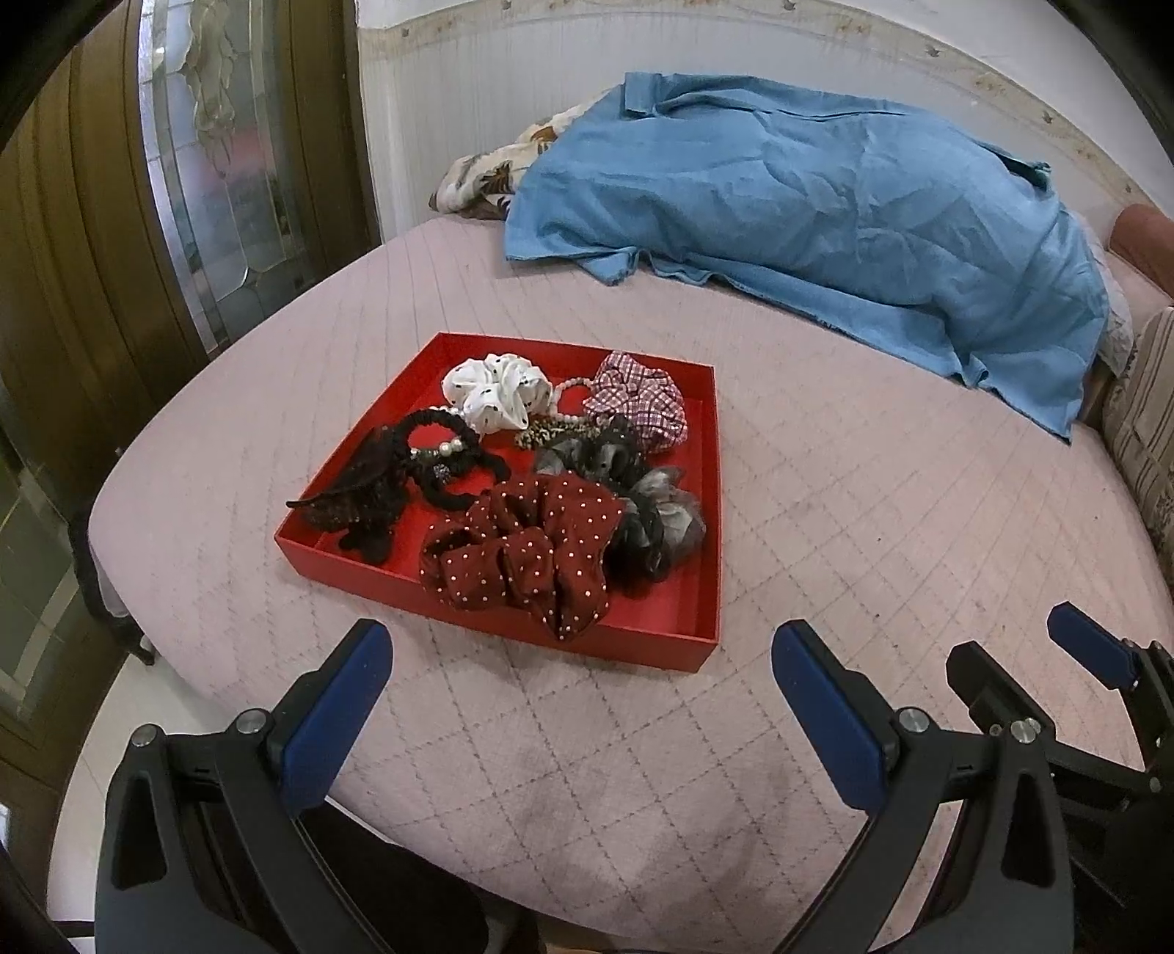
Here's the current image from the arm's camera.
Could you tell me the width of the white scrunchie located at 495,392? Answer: 5.9 cm
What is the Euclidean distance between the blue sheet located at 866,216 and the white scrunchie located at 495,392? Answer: 53.3 cm
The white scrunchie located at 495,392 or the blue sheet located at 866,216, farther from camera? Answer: the blue sheet
